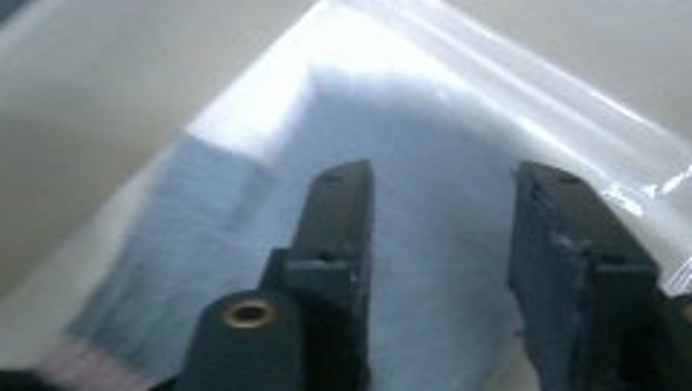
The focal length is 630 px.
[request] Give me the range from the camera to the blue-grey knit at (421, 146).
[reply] 8.6 in
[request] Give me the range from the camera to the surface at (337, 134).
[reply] 9.0 in
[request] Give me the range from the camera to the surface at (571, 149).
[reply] 8.1 in
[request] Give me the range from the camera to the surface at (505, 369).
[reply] 7.1 in
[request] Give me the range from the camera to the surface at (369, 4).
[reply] 9.9 in
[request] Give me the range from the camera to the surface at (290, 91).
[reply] 9.5 in
